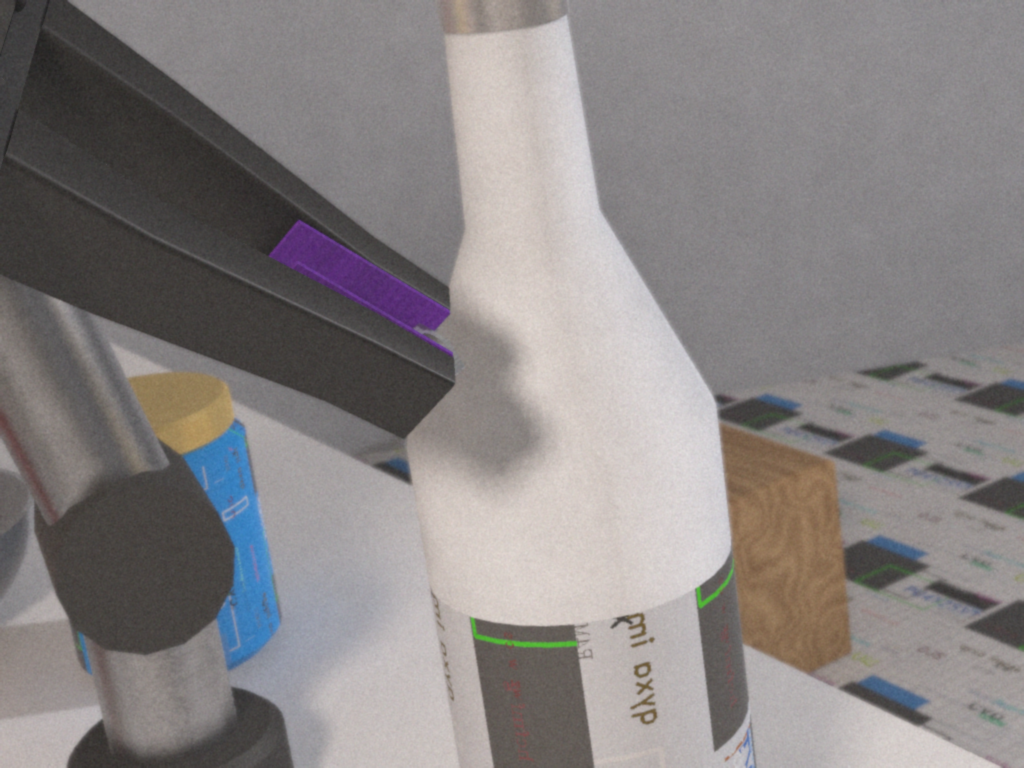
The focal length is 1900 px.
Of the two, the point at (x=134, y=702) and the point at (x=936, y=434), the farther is the point at (x=936, y=434).
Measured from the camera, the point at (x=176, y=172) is 14 in away.
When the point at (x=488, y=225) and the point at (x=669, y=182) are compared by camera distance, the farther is the point at (x=669, y=182).
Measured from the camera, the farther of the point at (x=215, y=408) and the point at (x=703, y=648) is the point at (x=215, y=408).
